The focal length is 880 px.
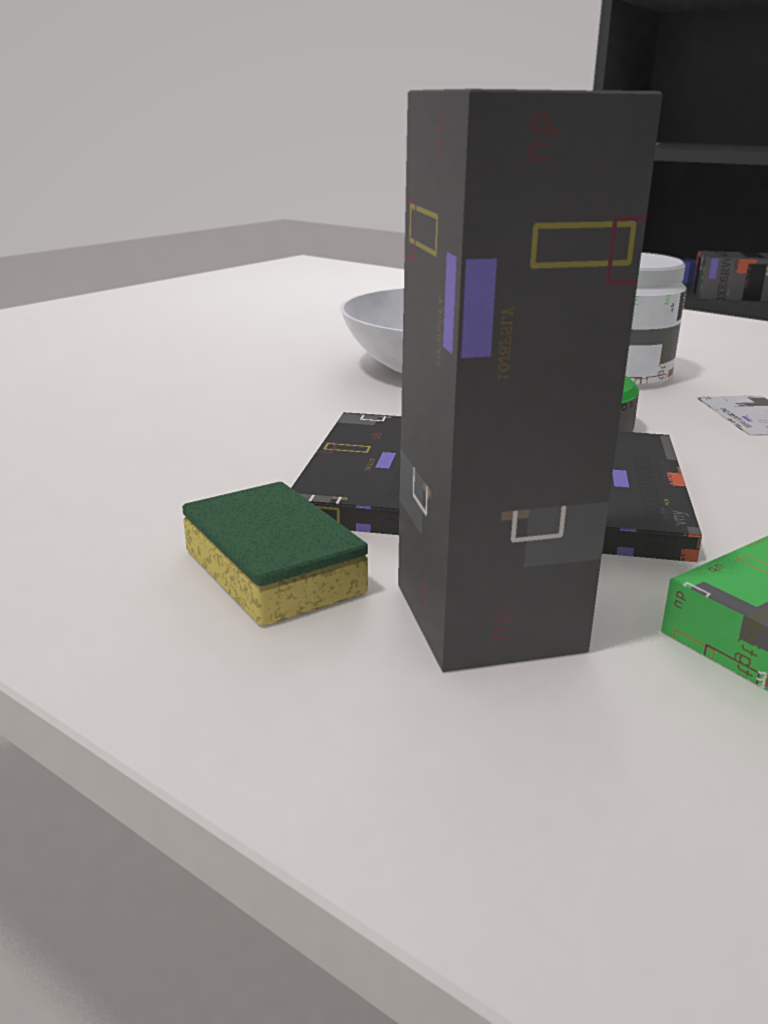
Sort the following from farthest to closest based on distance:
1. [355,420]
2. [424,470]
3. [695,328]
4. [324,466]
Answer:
1. [695,328]
2. [355,420]
3. [324,466]
4. [424,470]

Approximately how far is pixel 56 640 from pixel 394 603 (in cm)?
14.8

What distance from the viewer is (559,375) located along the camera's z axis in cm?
31.0

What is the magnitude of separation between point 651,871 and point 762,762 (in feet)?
0.235

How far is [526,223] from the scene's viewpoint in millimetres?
285

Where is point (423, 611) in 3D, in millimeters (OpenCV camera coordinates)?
(17, 42, 374)

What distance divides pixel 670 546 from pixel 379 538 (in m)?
0.148

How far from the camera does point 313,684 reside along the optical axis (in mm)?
347

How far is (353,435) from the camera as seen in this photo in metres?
0.559

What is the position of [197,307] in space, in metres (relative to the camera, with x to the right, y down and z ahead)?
(-0.205, -0.225, 0.965)

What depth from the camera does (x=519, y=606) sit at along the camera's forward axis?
1.145 ft

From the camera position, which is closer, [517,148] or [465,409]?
[517,148]

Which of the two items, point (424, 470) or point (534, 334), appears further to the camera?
point (424, 470)

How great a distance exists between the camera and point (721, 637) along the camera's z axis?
35.7 cm

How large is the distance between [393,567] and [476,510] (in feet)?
0.380

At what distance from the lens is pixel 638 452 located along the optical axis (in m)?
0.538

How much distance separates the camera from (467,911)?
25.0cm

